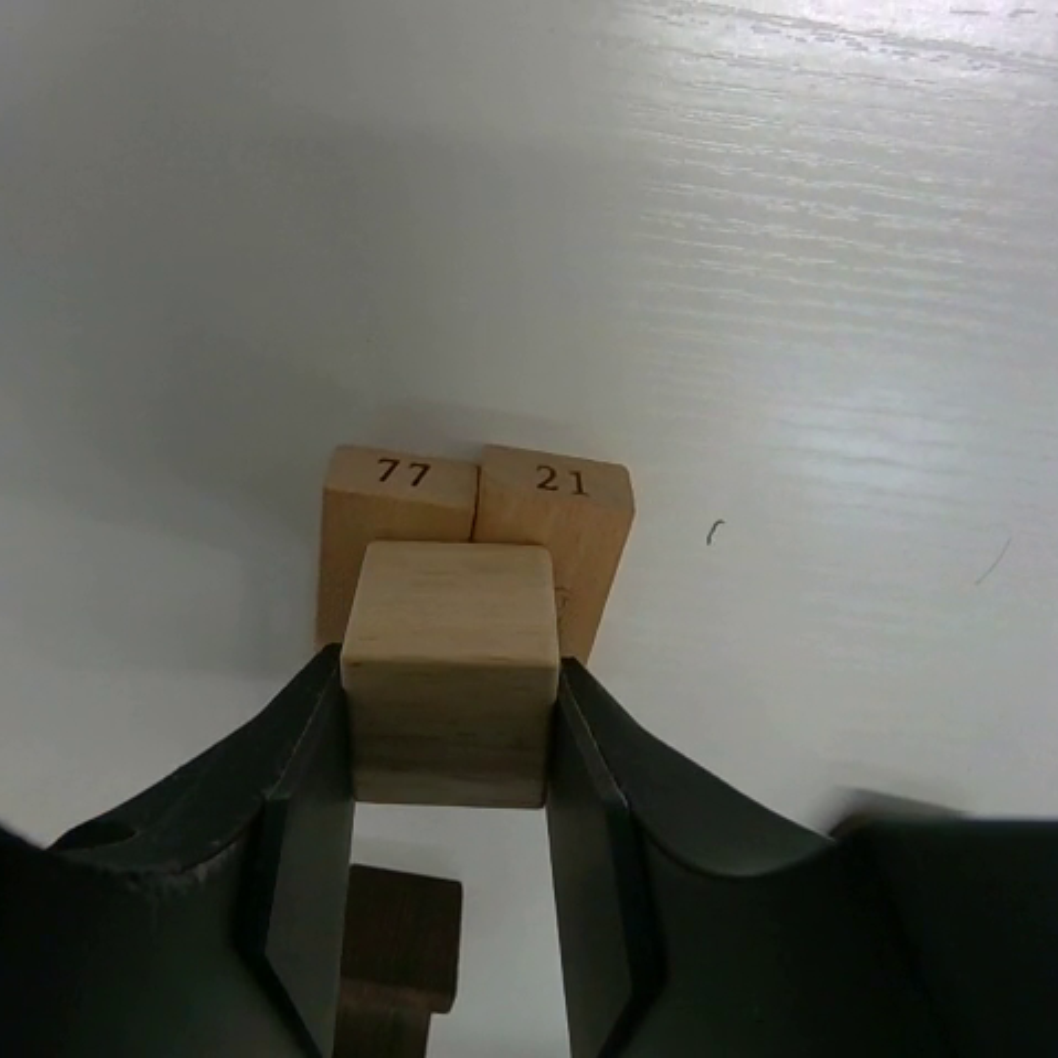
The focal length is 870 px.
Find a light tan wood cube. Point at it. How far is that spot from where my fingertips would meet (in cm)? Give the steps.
Where the fingertips would meet: pixel (445, 665), depth ≈ 14.9 cm
Light tan wood cube: pixel (453, 639), depth ≈ 12.2 cm
Forward = object depth - fingertip depth = 12.2 - 14.9 = -2.7 cm
Right of the fingertips ≈ 0.2 cm
Down from the fingertips ≈ -0.7 cm
Straight-line distance = √(forward² + right² + down²) = √((-2.7)² + 0.2² + (-0.7)²) = 2.8 cm
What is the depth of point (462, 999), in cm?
25.9
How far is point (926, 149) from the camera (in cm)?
11.5
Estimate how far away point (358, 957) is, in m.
0.204
